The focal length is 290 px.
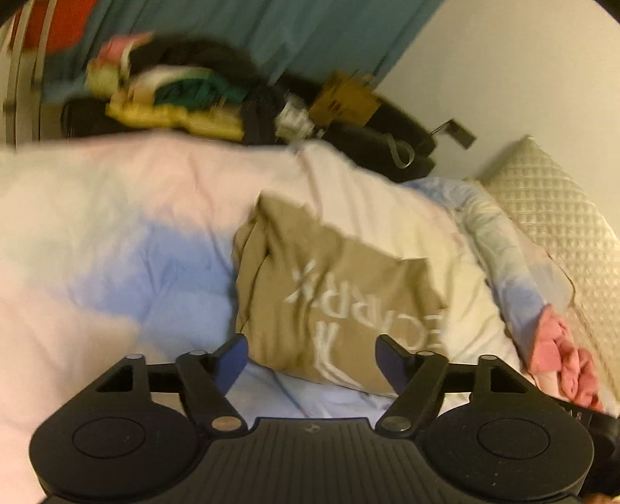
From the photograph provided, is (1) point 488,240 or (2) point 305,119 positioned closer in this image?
(1) point 488,240

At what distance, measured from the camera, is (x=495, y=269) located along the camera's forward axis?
0.710 m

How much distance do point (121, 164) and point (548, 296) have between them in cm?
128.3

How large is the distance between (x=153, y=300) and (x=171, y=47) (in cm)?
84.6

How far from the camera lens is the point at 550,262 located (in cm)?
88.0

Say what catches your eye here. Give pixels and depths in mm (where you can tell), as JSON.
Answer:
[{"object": "crumpled shirt", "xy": [329, 294]}, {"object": "pillow", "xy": [558, 216]}, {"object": "curtain", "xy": [271, 35], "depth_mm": 970}, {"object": "bed cover", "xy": [116, 240], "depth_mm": 229}]

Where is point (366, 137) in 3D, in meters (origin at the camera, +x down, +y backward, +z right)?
(-0.489, -0.979, 0.198)

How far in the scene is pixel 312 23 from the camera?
3.234 feet

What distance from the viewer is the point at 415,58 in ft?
4.134

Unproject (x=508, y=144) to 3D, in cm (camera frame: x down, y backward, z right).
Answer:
(-61.4, -107.7, 96.2)

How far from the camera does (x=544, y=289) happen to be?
824mm

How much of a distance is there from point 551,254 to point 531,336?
65.8 centimetres

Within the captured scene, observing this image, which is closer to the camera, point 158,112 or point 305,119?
point 158,112

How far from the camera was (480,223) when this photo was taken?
2.641ft

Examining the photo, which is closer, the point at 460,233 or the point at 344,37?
the point at 460,233

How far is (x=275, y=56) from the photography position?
107.6 cm

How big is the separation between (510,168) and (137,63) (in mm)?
1530

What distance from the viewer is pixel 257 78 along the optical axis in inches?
33.24
